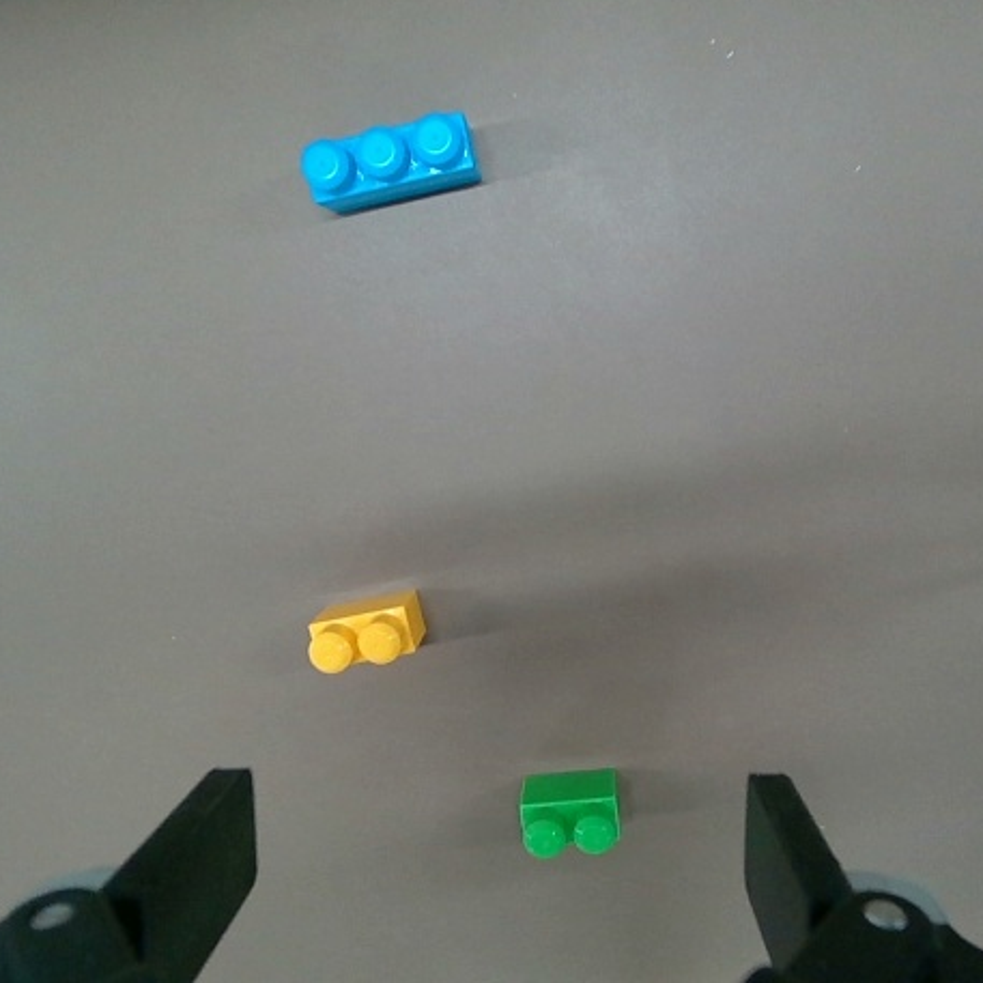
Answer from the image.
Q: To place a cup beside the green brick at [573, 805] on the side away from the yellow block at [381, 629], should it go right or left of the green brick at [573, 805] in the image?
A: right
Q: Which side of the green brick at [573, 805], left or right in the camera view, faces away from the yellow block at [381, 629]?
A: right
